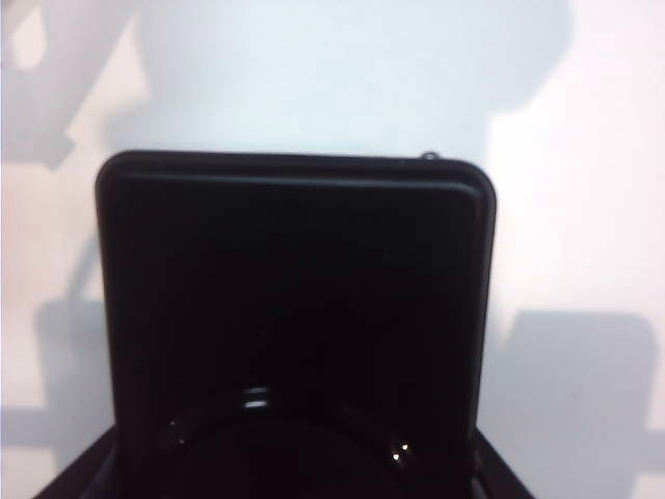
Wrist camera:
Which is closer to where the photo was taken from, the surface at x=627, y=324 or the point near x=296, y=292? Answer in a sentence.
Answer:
Between the point near x=296, y=292 and the surface at x=627, y=324, the nearer to the camera turns out to be the point near x=296, y=292.
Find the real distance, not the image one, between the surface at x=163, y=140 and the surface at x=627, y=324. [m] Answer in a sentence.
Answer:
A string stretched from the surface at x=163, y=140 to the surface at x=627, y=324 would measure 0.107 m.
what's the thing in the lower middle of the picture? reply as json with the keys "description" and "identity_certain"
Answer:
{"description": "glossy black rectangular object with rounded corners and a curved ring shape near the bottom", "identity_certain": false}
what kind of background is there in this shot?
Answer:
a plain, pale surface with soft shadows
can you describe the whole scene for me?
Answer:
a shiny black rectangular item with rounded corners fills much of the view, with a curved ring and a few bright reflections near its bottom. behind it is a plain whitish surface with soft grey shadows across it. dark angled parts, probably the gripper, show at the bottom on both sides.
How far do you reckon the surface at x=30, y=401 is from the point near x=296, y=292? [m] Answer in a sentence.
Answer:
The 3D distance between the surface at x=30, y=401 and the point near x=296, y=292 comes to 0.079 m.
